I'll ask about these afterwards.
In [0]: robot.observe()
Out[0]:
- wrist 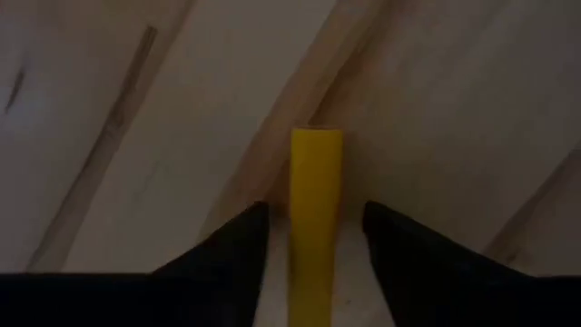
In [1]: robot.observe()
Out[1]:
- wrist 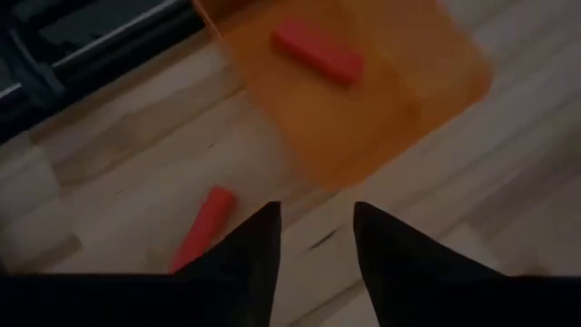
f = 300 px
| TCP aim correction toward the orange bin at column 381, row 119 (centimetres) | 6.0 to the right; 1.1 up |
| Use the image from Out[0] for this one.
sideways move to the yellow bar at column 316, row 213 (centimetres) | 0.3 to the left |
